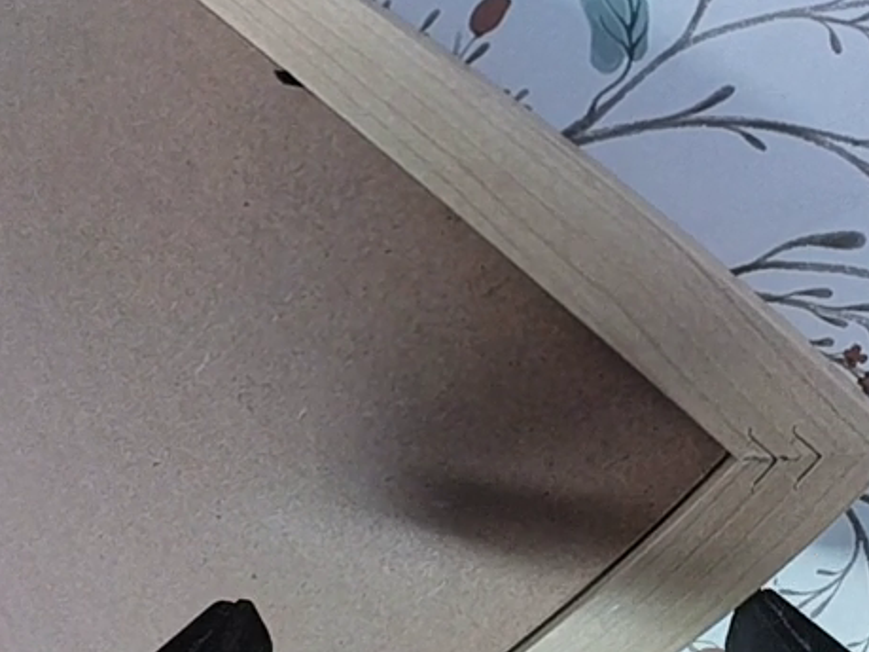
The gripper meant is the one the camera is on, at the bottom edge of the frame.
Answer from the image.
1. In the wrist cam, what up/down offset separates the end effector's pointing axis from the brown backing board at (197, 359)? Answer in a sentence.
Shift 1.9 centimeters up to line up.
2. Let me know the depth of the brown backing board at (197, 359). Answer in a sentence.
The brown backing board at (197, 359) sits about 13.5 centimeters away.
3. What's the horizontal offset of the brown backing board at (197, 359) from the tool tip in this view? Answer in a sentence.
It comes to 6.5 centimeters left.
